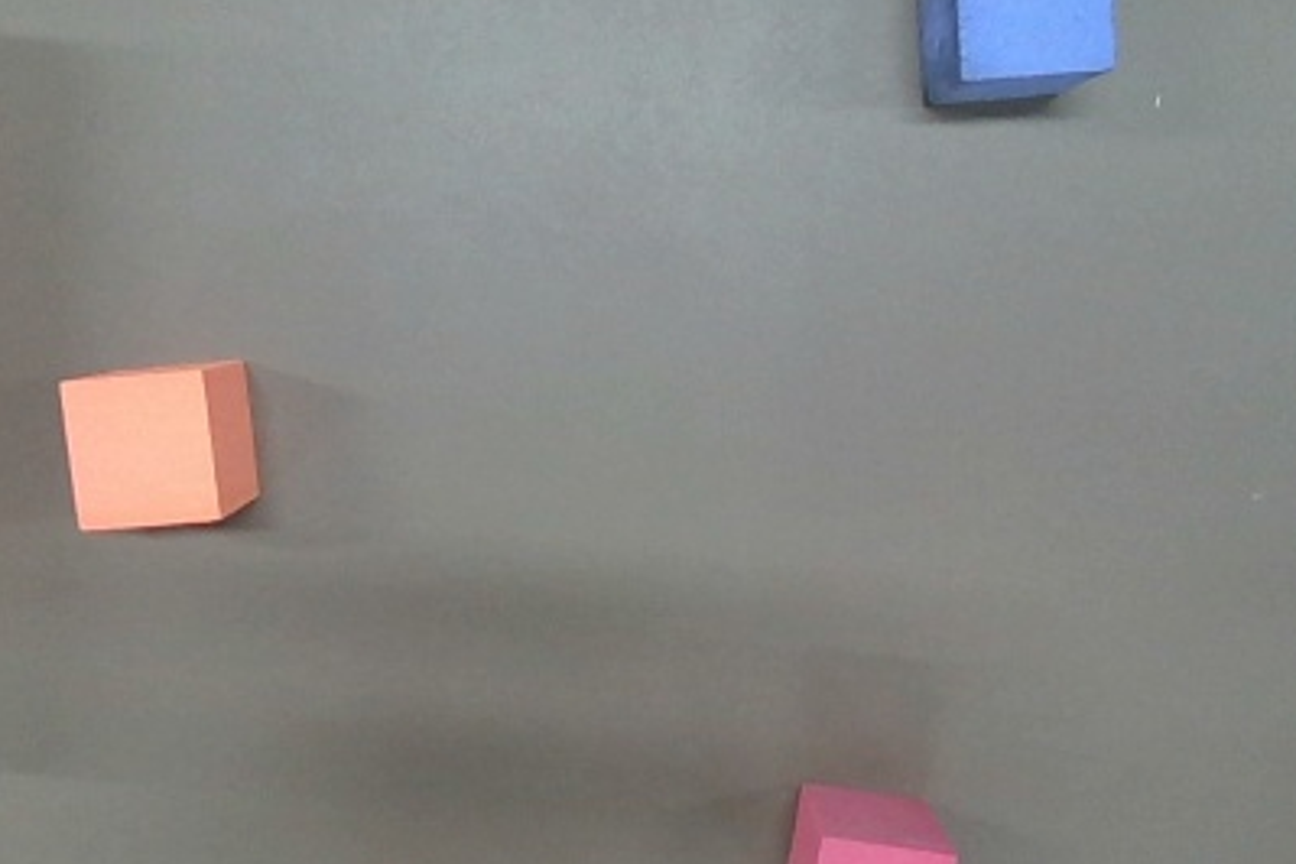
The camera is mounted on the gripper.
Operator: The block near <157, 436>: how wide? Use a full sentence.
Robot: The span of the block near <157, 436> from edge to edge is 2.9 inches.
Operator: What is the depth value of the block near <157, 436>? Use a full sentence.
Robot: From the lens, the block near <157, 436> is about 19.8 inches away.
